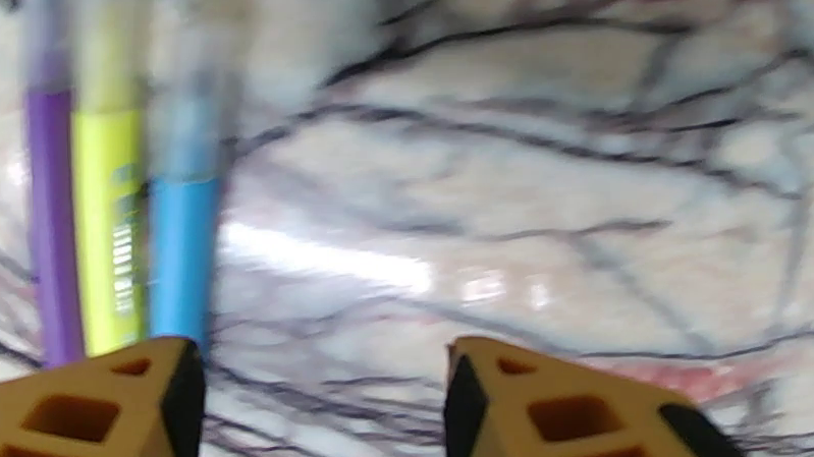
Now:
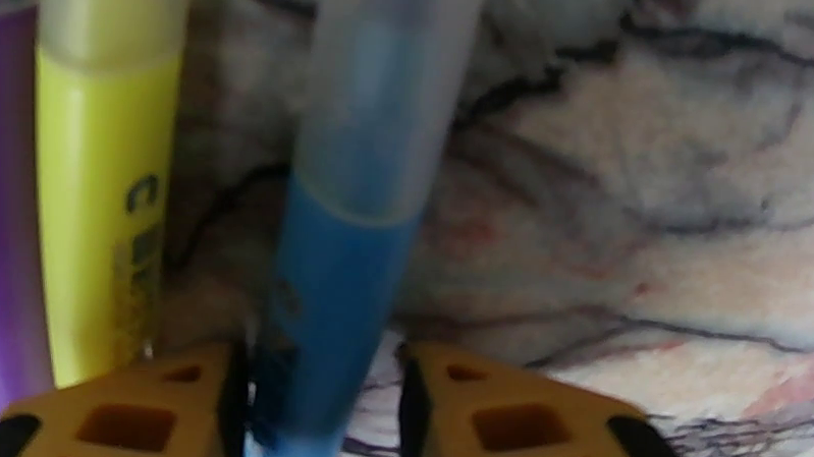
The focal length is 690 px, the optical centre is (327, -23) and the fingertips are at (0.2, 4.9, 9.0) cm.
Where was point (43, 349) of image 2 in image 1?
[75, 283]
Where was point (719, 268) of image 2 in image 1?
[441, 262]
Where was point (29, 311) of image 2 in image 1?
[69, 255]
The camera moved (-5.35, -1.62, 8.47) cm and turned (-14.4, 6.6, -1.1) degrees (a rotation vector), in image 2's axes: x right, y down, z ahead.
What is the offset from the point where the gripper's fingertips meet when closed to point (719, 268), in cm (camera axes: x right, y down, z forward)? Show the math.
Match in image 1: (441, 262)
Lens distortion: too large to triangulate
Depth ≈ 8.5 cm
Right of the camera ≈ 6.1 cm
Down from the camera ≈ 4.5 cm
Offset = (right, down, depth) − fingertips = (6.1, 4.5, 8.5) − (0.2, 4.9, 9.0) = (5.9, -0.4, -0.5) cm
If I closed now, would that point be between the fingertips? no
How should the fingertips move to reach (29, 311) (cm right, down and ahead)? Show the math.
Match in image 1: (69, 255)
Lens distortion: small
Corrected for the turn = (69, 255) rotated by (14.4, -6.6, 1.1) degrees = (-9, 71)
Disparity in y = 71 − 311 = -240 px
Pixels from centre = 71 − (-23) = 94 px
Depth = (focal length × move down − pixels from centre × move ahead) / disparity = (690 × (-1.62) − 94 × 8.47) / (-240) = (-1117.8 − 796.18) / (-240) = -1913.98 / (-240) = 8.0 cm
Right of the camera ≈ -4.2 cm
Down from the camera ≈ 4.7 cm
Offset = (right, down, depth) − fingertips = (-4.2, 4.7, 8.0) − (0.2, 4.9, 9.0) = (-4.4, -0.2, -1.0) cm
If I closed now, would that point be between the fingertips? maybe
